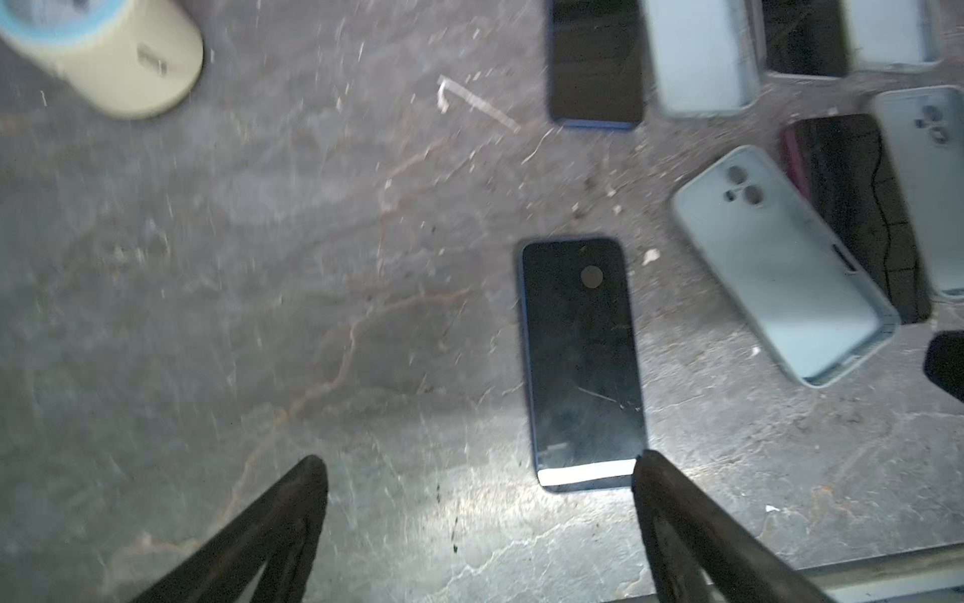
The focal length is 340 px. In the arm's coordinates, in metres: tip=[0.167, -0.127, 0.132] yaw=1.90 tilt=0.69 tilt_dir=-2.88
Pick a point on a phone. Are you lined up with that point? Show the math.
Phone: at (577, 317)
Going straight down, the gripper lands at: (468, 418)
Gap right in the image ~ 0.071 m
Gap up in the image ~ 0.059 m
Image right, in the arm's axes = (cos(yaw), sin(yaw)) = (cos(1.90), sin(1.90)) = (-0.323, 0.946)
Image up, in the arm's axes = (-sin(yaw), cos(yaw)) = (-0.946, -0.323)
Move = gap right * image right + gap up * image up = 0.071 * (-0.323, 0.946) + 0.059 * (-0.946, -0.323) = (-0.079, 0.048) m
Target = tip + move = (0.167, -0.127) + (-0.079, 0.048) = (0.088, -0.079) m
Length of the move = sqrt((-0.079)**2 + 0.048**2) = 0.092 m
Lined up (within 0.02 m)? 0.092 >= 0.02, so no
